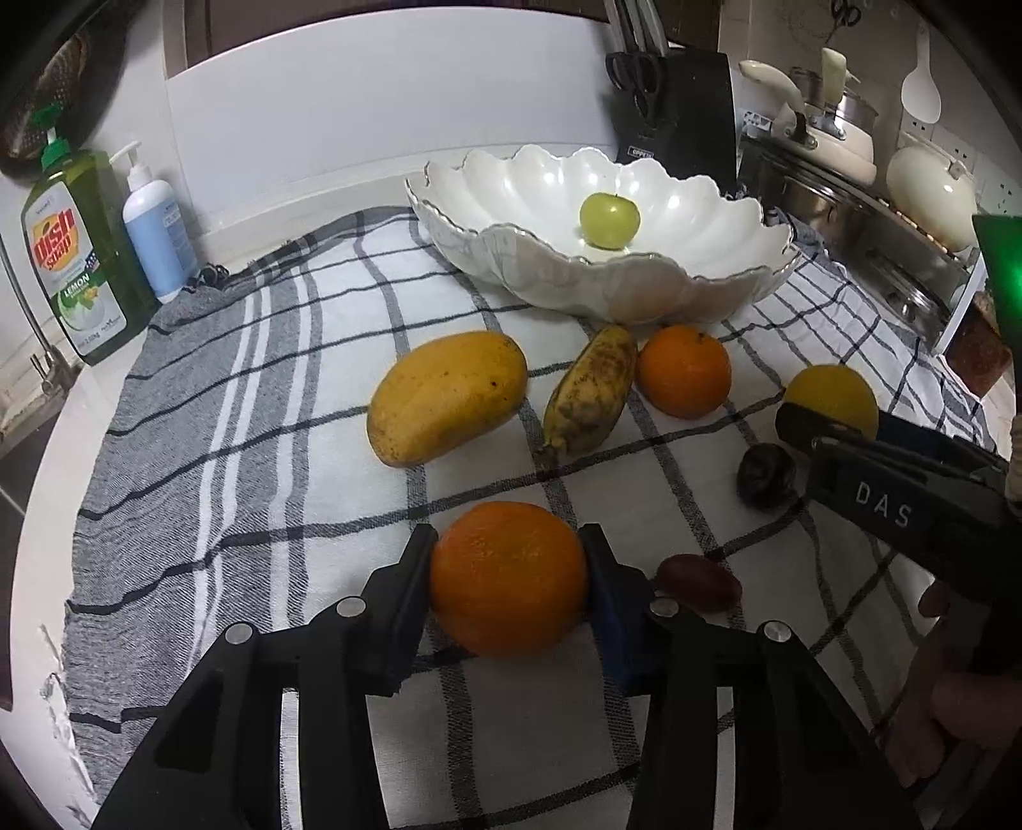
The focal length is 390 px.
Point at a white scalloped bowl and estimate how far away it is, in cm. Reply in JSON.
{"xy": [639, 281], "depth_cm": 15.8}
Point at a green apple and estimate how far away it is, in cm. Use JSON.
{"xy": [609, 221], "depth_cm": 26.2}
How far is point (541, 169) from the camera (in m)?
0.322
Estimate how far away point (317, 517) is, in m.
0.146
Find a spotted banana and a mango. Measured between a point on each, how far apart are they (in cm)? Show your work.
Spotted banana: at (591, 390), depth ≈ 15.8 cm
Mango: at (448, 396), depth ≈ 15.0 cm
Offset across the image ≈ 5.7 cm
Depth offset = 15.8 - 15.0 = 0.8 cm
Straight-line distance = √(offset across the image² + depth offset²) = √(5.7² + 0.8²) = 5.8 cm
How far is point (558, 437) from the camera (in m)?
0.146
